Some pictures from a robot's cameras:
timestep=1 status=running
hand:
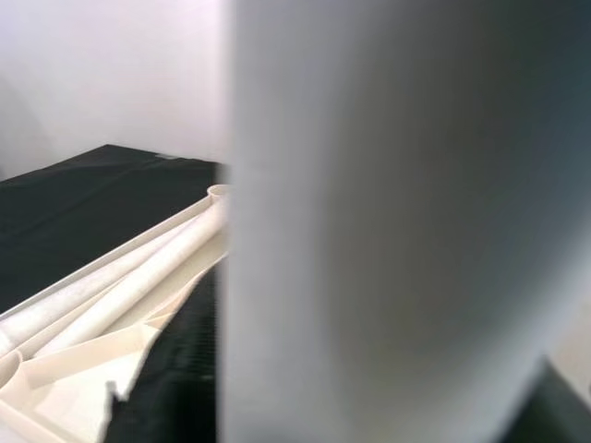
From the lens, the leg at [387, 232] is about 5cm away.
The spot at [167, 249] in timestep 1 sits 41cm from the camera.
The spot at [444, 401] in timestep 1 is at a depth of 7cm.
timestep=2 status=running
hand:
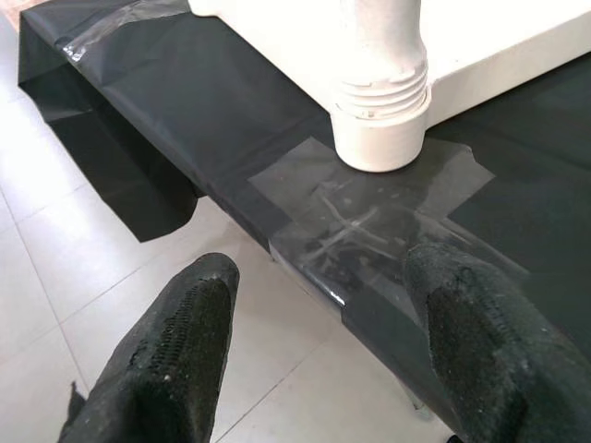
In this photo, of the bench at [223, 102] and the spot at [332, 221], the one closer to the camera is the spot at [332, 221].
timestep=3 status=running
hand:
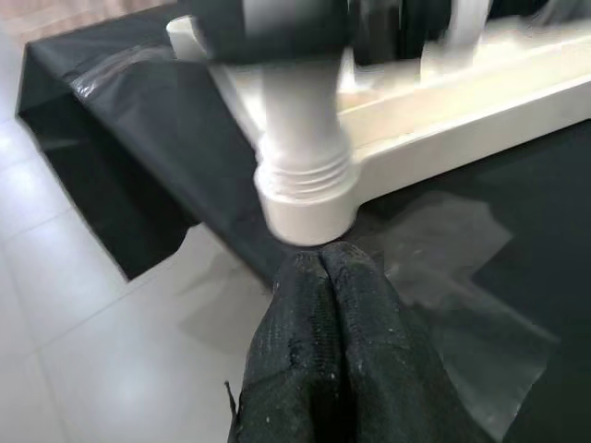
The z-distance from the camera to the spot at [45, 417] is 77cm.
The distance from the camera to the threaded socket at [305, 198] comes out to 20cm.
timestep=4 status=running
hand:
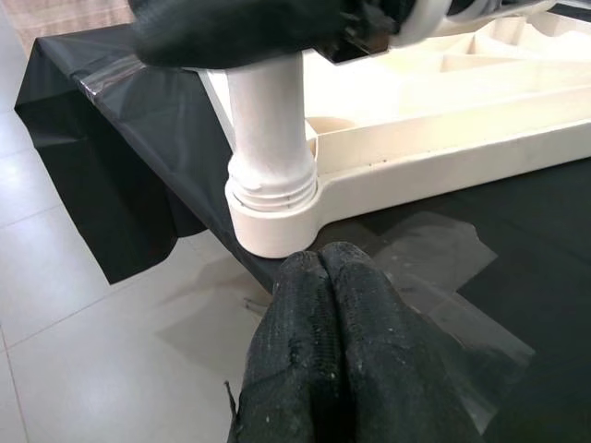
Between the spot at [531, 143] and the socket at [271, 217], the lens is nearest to the socket at [271, 217].
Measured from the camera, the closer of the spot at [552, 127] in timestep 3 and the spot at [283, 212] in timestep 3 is the spot at [283, 212] in timestep 3.
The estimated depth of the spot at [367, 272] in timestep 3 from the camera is 8cm.
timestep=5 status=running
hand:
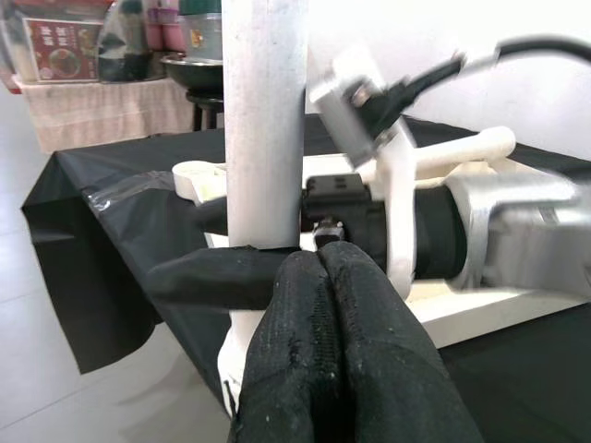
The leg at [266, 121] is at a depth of 16cm.
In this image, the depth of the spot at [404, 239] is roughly 17cm.
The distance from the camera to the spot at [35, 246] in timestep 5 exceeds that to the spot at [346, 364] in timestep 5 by 56cm.
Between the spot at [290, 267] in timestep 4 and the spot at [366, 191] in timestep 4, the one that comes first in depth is the spot at [290, 267] in timestep 4.
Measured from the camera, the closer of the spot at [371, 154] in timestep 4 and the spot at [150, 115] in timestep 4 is the spot at [371, 154] in timestep 4.
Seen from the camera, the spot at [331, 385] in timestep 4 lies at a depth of 6cm.
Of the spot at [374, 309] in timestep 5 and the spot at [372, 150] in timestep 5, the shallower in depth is the spot at [374, 309] in timestep 5.
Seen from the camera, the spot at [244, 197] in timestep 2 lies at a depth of 24cm.
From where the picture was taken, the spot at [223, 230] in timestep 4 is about 23cm away.
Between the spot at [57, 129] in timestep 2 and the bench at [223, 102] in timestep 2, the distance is 44cm.
